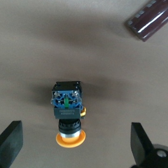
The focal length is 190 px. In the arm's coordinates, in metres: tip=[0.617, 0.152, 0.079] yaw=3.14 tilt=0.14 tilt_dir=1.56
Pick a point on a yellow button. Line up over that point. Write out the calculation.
Yellow button: at (69, 115)
Going straight down, the gripper lands at: (81, 96)
Offset right in the image ~ -0.015 m
Offset up in the image ~ -0.024 m
Image right, in the arm's axes = (cos(yaw), sin(yaw)) = (cos(3.14), sin(3.14)) = (-1.000, 0.002)
Image up, in the arm's axes = (-sin(yaw), cos(yaw)) = (-0.002, -1.000)
Move = offset right * image right + offset up * image up = -0.015 * (-1.000, 0.002) + (-0.024) * (-0.002, -1.000) = (0.015, 0.024) m
Target = tip + move = (0.617, 0.152) + (0.015, 0.024) = (0.632, 0.176) m
Distance to move = sqrt(0.015**2 + 0.024**2) = 0.028 m
Lined up already (within 0.02 m)? 0.028 >= 0.02, so no
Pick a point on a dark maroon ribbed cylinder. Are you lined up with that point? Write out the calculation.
Dark maroon ribbed cylinder: at (152, 17)
Going straight down, the gripper lands at: (81, 96)
Offset right in the image ~ 0.077 m
Offset up in the image ~ 0.092 m
Image right, in the arm's axes = (cos(yaw), sin(yaw)) = (cos(3.14), sin(3.14)) = (-1.000, 0.002)
Image up, in the arm's axes = (-sin(yaw), cos(yaw)) = (-0.002, -1.000)
Move = offset right * image right + offset up * image up = 0.077 * (-1.000, 0.002) + 0.092 * (-0.002, -1.000) = (-0.077, -0.092) m
Target = tip + move = (0.617, 0.152) + (-0.077, -0.092) = (0.540, 0.060) m
Distance to move = sqrt((-0.077)**2 + (-0.092)**2) = 0.120 m
Lined up (within 0.02 m)? 0.120 >= 0.02, so no
